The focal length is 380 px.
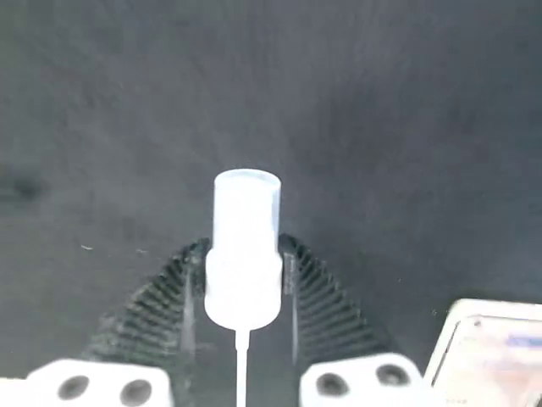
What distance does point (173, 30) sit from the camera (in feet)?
0.472

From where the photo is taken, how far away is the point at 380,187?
0.570 ft

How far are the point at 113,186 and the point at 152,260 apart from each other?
0.127 ft

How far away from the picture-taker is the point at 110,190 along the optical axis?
0.165 meters

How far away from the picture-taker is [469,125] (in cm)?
16.6

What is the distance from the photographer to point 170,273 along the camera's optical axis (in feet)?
0.353

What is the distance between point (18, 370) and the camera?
19.6 cm

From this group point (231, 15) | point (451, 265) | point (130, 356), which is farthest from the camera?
point (451, 265)

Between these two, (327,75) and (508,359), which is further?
(508,359)

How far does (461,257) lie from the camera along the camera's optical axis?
190mm

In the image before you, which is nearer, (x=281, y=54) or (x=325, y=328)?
(x=325, y=328)

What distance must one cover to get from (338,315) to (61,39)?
0.136 metres

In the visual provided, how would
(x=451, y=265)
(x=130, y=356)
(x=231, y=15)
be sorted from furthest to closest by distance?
(x=451, y=265)
(x=231, y=15)
(x=130, y=356)

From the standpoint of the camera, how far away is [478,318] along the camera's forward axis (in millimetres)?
201

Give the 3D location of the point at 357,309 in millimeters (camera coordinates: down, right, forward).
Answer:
(28, 23, 97)

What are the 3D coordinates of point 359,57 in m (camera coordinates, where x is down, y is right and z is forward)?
(-0.056, 0.037, 0.152)

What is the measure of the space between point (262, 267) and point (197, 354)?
0.368 ft

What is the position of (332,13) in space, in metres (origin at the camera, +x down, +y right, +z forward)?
(-0.070, 0.025, 0.146)

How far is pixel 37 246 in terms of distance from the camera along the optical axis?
0.172 meters

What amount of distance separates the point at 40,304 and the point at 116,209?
0.207 feet

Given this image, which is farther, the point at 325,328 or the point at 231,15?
the point at 231,15
